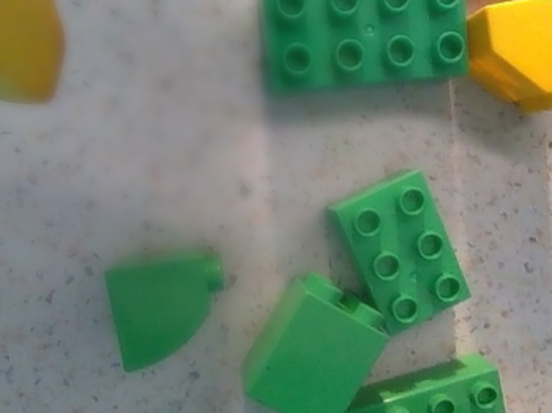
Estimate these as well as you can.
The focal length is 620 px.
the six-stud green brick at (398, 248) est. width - 31 mm
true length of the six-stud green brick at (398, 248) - 48 mm
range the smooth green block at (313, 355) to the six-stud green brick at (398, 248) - 46 mm
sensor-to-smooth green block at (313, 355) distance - 195 mm
